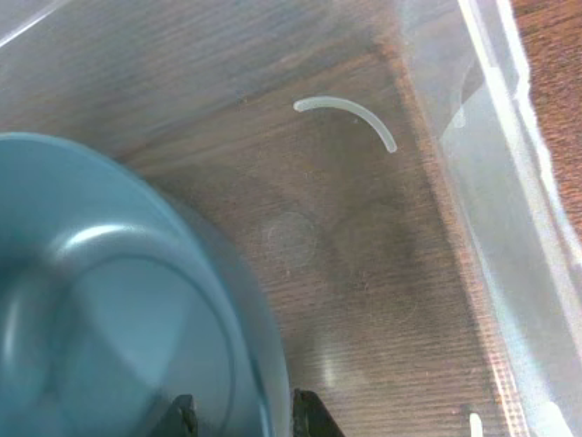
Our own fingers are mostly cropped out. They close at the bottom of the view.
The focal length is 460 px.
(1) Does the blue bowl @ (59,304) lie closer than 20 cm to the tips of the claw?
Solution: yes
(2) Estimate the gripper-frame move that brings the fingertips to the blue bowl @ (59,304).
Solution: left by 7.2 cm / down by 2.8 cm / forward by 9.1 cm
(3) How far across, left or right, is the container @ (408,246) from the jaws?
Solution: right by 6.0 cm
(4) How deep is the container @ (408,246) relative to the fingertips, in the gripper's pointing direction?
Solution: ~7.1 cm
